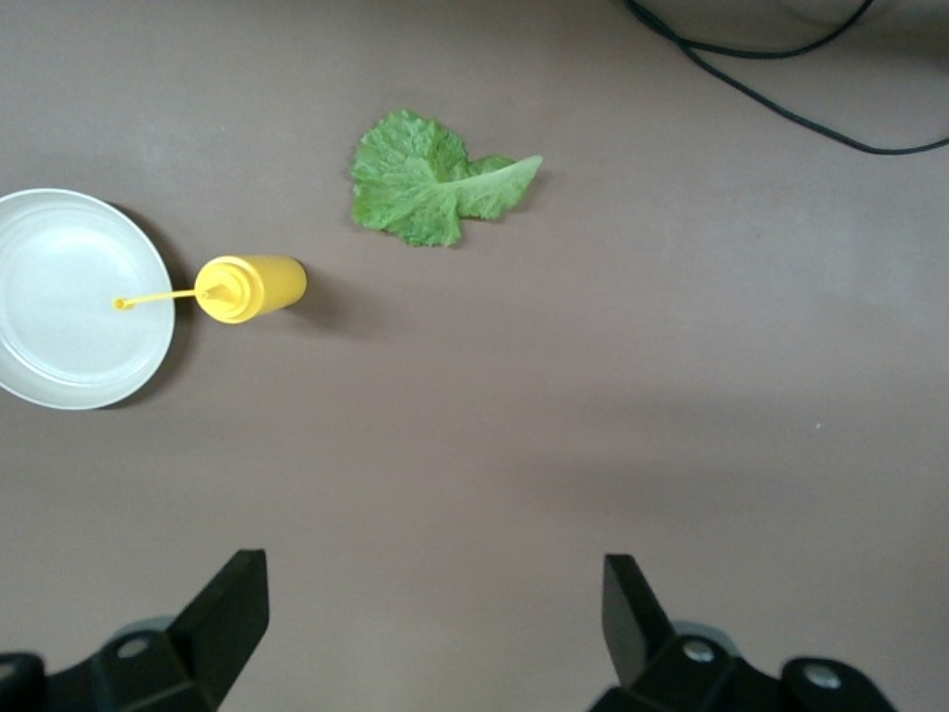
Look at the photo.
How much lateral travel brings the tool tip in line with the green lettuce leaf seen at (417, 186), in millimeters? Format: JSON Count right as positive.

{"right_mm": -40}

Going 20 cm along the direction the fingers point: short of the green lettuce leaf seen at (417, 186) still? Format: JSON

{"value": true}

